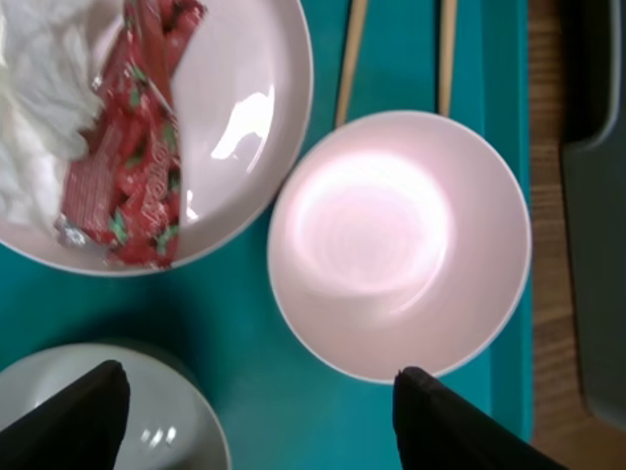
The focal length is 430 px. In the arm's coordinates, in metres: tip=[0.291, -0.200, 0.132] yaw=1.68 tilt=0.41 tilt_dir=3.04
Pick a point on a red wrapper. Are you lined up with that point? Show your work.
Red wrapper: at (124, 138)
Spot straight below the gripper: (239, 281)
Gap right in the picture ≈ -0.051 m
Gap up in the picture ≈ 0.069 m
Picture right, in the arm's axes = (cos(yaw), sin(yaw)) = (cos(1.68), sin(1.68)) = (-0.109, 0.994)
Picture up, in the arm's axes = (-sin(yaw), cos(yaw)) = (-0.994, -0.109)
Move = gap right × picture right + gap up × picture up = -0.051 × (-0.109, 0.994) + 0.069 × (-0.994, -0.109) = (-0.063, -0.058) m
Goal = tip + move = (0.291, -0.200) + (-0.063, -0.058) = (0.228, -0.258) m
Distance to move = √((-0.063)² + (-0.058)²) = 0.086 m
Lined up (within 0.02 m)? 0.086 ≥ 0.02, so no
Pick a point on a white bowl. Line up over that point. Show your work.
White bowl: at (394, 244)
Spot straight below the gripper: (239, 281)
Gap right in the picture ≈ 0.081 m
Gap up in the picture ≈ 0.021 m
Picture right, in the arm's axes = (cos(yaw), sin(yaw)) = (cos(1.68), sin(1.68)) = (-0.109, 0.994)
Picture up, in the arm's axes = (-sin(yaw), cos(yaw)) = (-0.994, -0.109)
Move = gap right × picture right + gap up × picture up = 0.081 × (-0.109, 0.994) + 0.021 × (-0.994, -0.109) = (-0.030, 0.078) m
Goal = tip + move = (0.291, -0.200) + (-0.030, 0.078) = (0.261, -0.122) m
Distance to move = √((-0.030)² + 0.078²) = 0.084 m
Lined up before the move (within 0.02 m)? 0.084 ≥ 0.02, so no
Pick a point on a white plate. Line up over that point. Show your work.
White plate: at (250, 112)
Spot straight below the gripper: (239, 281)
Gap right in the picture ≈ 0.005 m
Gap up in the picture ≈ 0.089 m
Picture right, in the arm's axes = (cos(yaw), sin(yaw)) = (cos(1.68), sin(1.68)) = (-0.109, 0.994)
Picture up, in the arm's axes = (-sin(yaw), cos(yaw)) = (-0.994, -0.109)
Move = gap right × picture right + gap up × picture up = 0.005 × (-0.109, 0.994) + 0.089 × (-0.994, -0.109) = (-0.089, -0.005) m
Goal = tip + move = (0.291, -0.200) + (-0.089, -0.005) = (0.202, -0.205) m
Distance to move = √((-0.089)² + (-0.005)²) = 0.089 m
Lined up before the move (within 0.02 m)? 0.089 ≥ 0.02, so no
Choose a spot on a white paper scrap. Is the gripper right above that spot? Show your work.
White paper scrap: at (16, 105)
Spot straight below the gripper: (239, 281)
Gap right in the picture ≈ -0.099 m
Gap up in the picture ≈ 0.084 m
Picture right, in the arm's axes = (cos(yaw), sin(yaw)) = (cos(1.68), sin(1.68)) = (-0.109, 0.994)
Picture up, in the arm's axes = (-sin(yaw), cos(yaw)) = (-0.994, -0.109)
Move = gap right × picture right + gap up × picture up = -0.099 × (-0.109, 0.994) + 0.084 × (-0.994, -0.109) = (-0.073, -0.108) m
Goal = tip + move = (0.291, -0.200) + (-0.073, -0.108) = (0.218, -0.308) m
Distance to move = √((-0.073)² + (-0.108)²) = 0.130 m
Lined up (within 0.02 m)? 0.130 ≥ 0.02, so no
